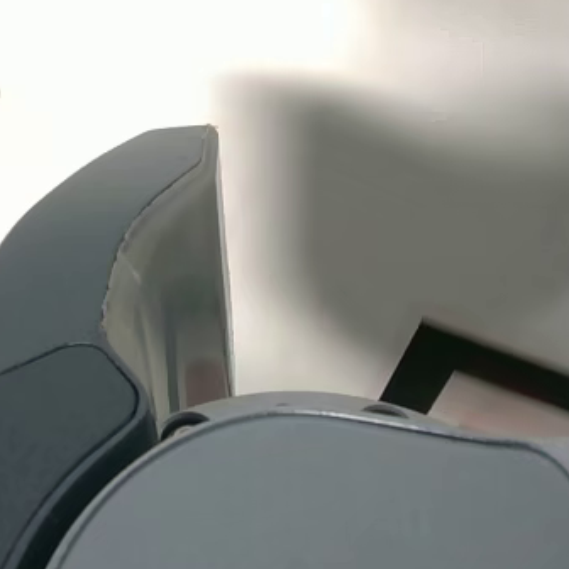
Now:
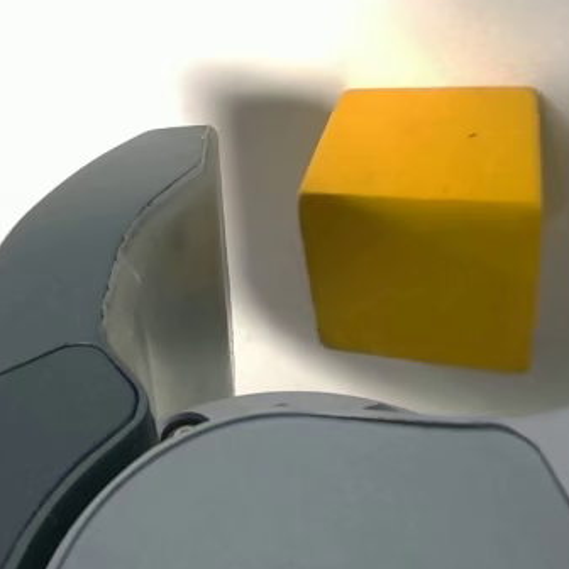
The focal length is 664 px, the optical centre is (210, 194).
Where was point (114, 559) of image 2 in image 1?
on the gripper
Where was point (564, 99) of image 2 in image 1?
out of view
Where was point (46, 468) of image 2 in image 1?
on the gripper
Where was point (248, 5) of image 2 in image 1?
out of view
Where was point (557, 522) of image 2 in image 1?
on the gripper
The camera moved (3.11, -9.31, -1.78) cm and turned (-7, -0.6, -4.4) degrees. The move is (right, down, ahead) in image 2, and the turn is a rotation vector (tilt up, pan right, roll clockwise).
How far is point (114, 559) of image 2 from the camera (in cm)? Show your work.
In image 1: it moves with the camera, so can't triangulate
Depth ~ 5.2 cm
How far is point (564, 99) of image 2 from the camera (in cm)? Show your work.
In image 1: out of view, so can't triangulate
Depth ~ 13.0 cm
